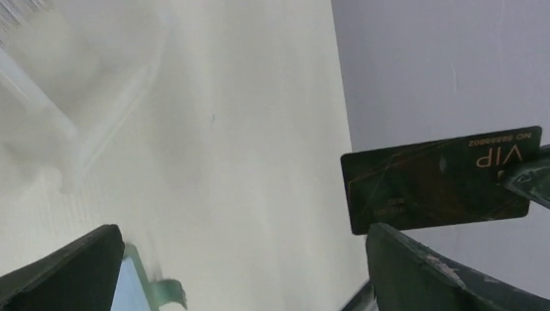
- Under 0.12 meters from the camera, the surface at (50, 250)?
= no
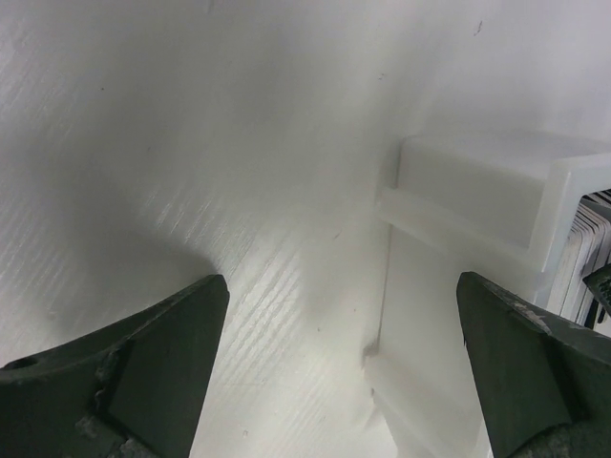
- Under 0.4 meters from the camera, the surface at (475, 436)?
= yes
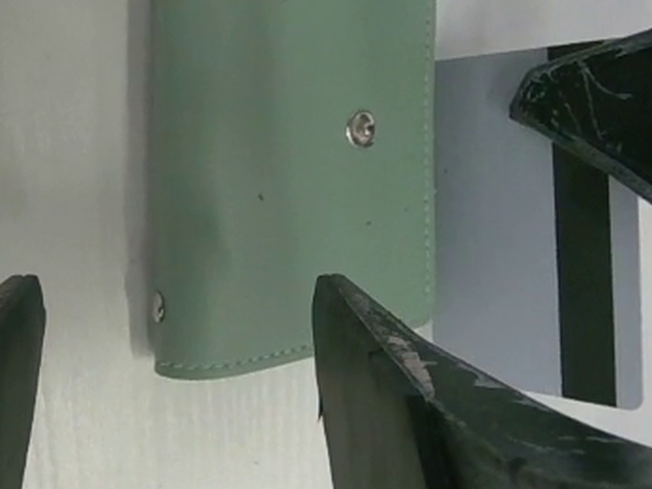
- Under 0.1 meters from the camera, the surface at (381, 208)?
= no
